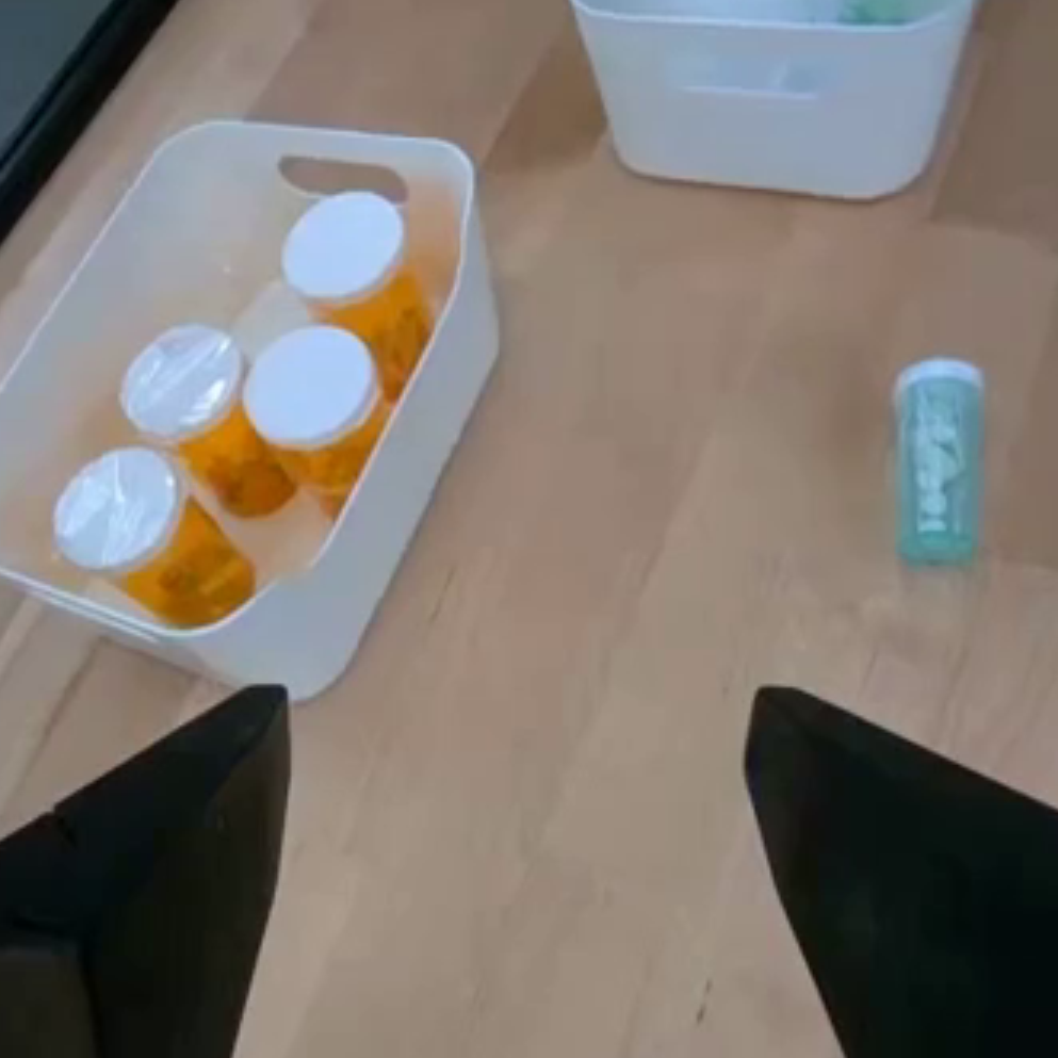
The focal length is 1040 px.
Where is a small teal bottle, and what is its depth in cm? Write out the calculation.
Position in the image: (938, 394)
Opposite edges: (938, 359), (938, 564)
Apparent size = 564 − 359 = 205 px
Physical size ≈ 6.7 cm
Depth = focal length × physical size ÷ apparent size = 1040 × 6.7 ÷ 205 = 34.0 cm
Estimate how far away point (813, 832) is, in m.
0.090
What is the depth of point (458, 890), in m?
0.328
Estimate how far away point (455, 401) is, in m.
0.391
